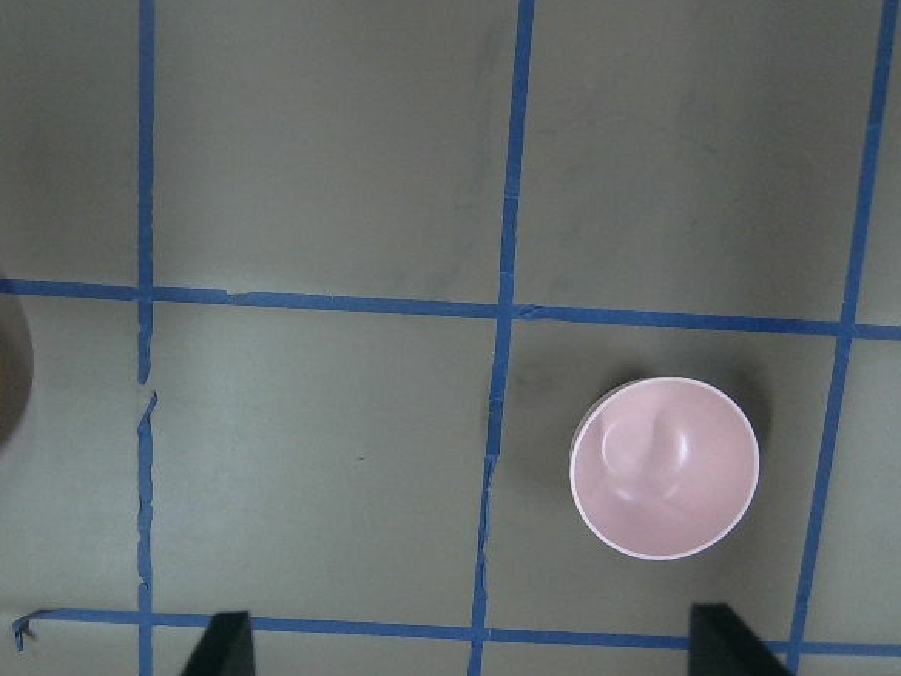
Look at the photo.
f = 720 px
(1) You're trying to reach the small deep pink bowl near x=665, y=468. Move left or right?
Solution: right
(2) Ignoring left-right and up-down, how far ahead of the fingers along the approach axis is the small deep pink bowl?
Solution: roughly 33.2 cm
